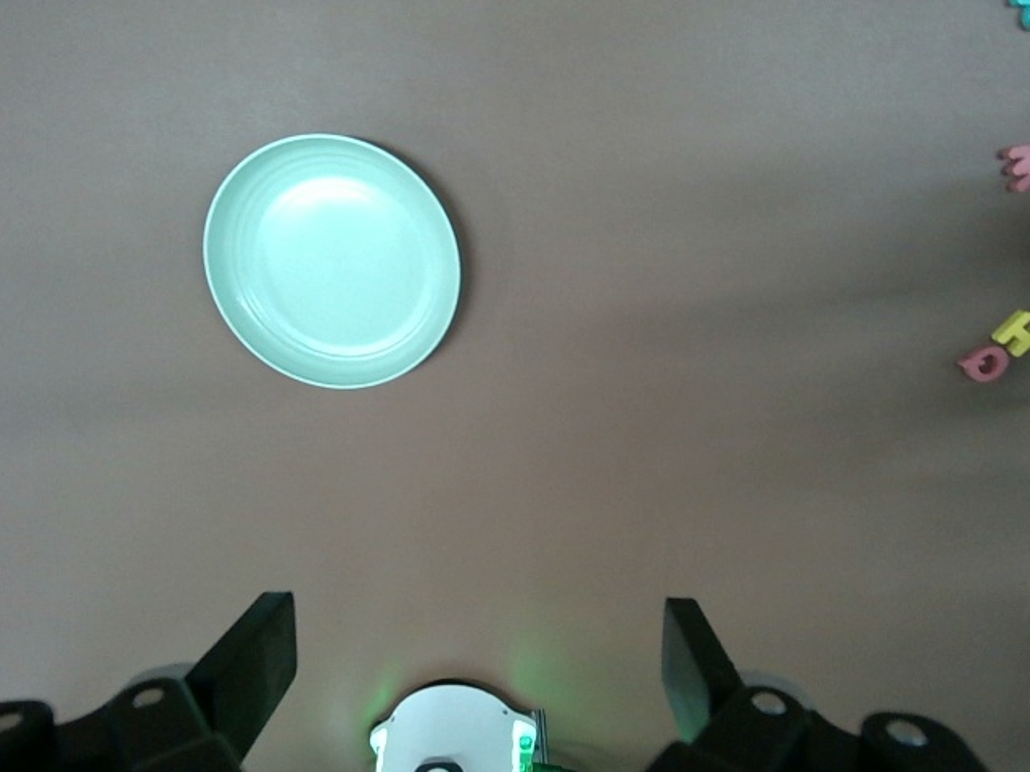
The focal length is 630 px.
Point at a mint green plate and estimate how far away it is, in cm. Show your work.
Location: (330, 245)
Endpoints: (205, 262), (457, 262)
Size in the image = 457 - 205 = 252 px
Physical size ≈ 19.7 cm
Distance = focal length × physical size / size in the image = 630 × 19.7 / 252 = 49.2 cm
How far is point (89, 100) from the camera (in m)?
0.460
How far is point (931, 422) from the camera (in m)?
0.571
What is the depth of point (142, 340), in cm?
53.2
